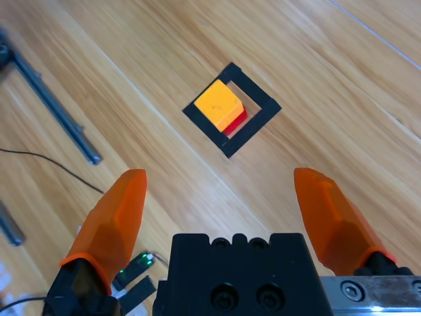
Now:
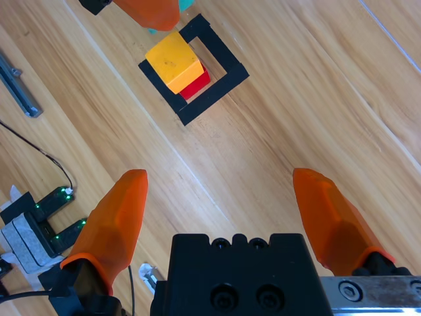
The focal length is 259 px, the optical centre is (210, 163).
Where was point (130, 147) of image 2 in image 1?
[181, 182]
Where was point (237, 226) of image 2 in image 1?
hidden
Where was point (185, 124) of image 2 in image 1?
[228, 157]
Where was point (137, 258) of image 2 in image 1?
hidden
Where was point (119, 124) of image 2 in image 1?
[169, 163]
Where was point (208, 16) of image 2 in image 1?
[239, 63]
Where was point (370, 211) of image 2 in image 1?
[418, 221]
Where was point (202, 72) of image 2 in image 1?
[242, 110]
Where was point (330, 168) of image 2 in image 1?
[370, 183]
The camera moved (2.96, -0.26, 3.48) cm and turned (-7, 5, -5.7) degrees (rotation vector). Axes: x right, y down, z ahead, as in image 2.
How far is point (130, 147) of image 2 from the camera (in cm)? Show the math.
In image 1: (181, 182)
Lens distortion: small
With the camera's turn undone = (181, 182) rotated by (7, -5, 5.7) degrees = (158, 146)
Shift in x = 158 - 130 = 28 px
Pixels from centre = 158 - 210 = -52 px
Depth = (focal length × move right - pixels from centre × move ahead) / shift = (259 × 2.96 - (-52) × 3.48) / 28 = (766.64 - (-180.96)) / 28 = 947.6 / 28 = 33.8 cm
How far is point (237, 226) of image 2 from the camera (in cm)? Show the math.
In image 1: hidden, so can't triangulate
Depth ≈ 32.2 cm
